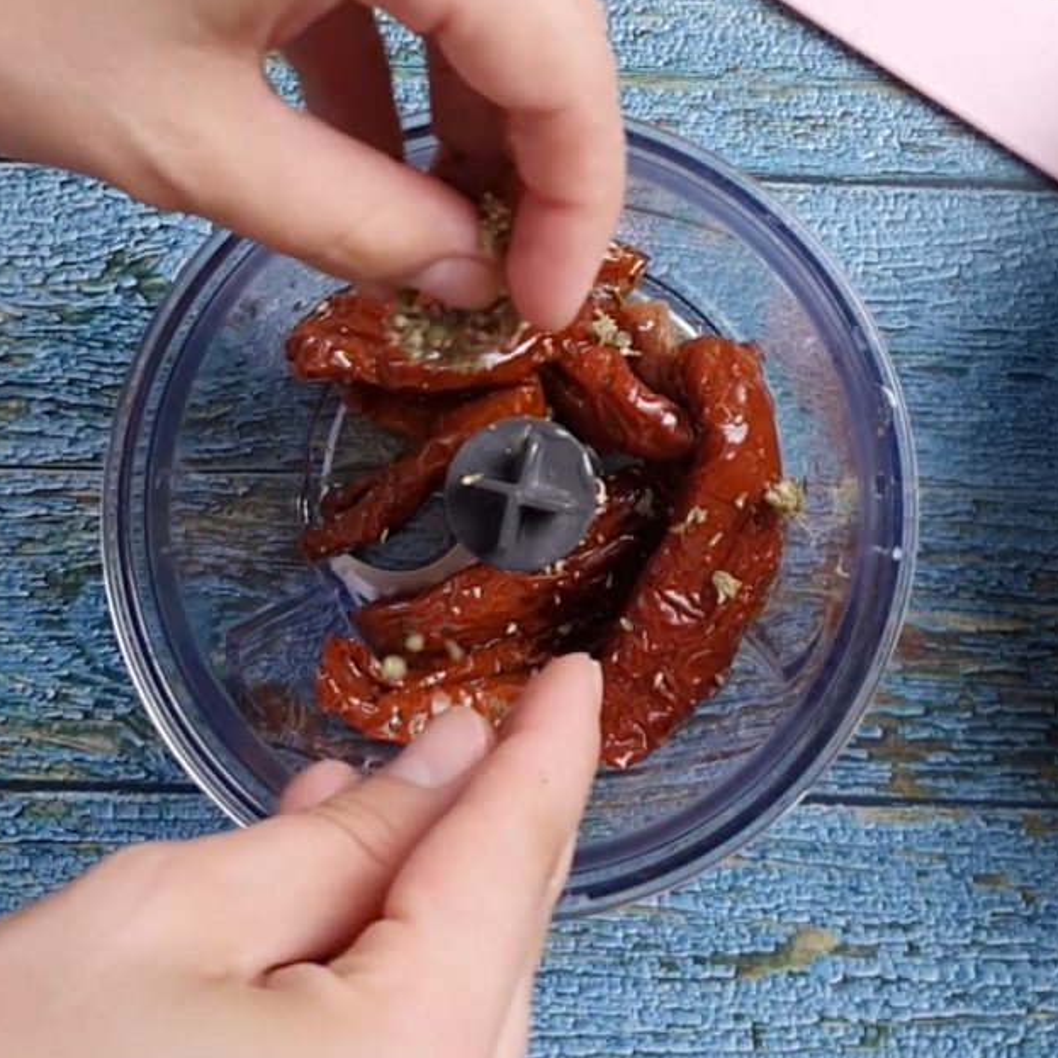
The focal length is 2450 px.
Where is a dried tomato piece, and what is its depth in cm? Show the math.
Location: (700, 559)
Edges: (639, 759), (754, 348)
Size in the image = √((754 − 639)² + (759 − 348)²) = 427 px
Actual size ≈ 6.9 cm
Distance = focal length × actual size ÷ size in the image = 2450 × 6.9 ÷ 427 = 39.6 cm
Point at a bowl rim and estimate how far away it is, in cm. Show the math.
Location: (725, 824)
Edges: (101, 539), (916, 525)
Size in the image = √((916 − 101)² + (539 − 525)²) = 815 px
Actual size ≈ 13.5 cm
Distance = focal length × actual size ÷ size in the image = 2450 × 13.5 ÷ 815 = 40.6 cm
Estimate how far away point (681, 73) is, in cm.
44.6
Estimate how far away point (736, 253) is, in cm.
42.4
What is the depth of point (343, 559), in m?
0.427
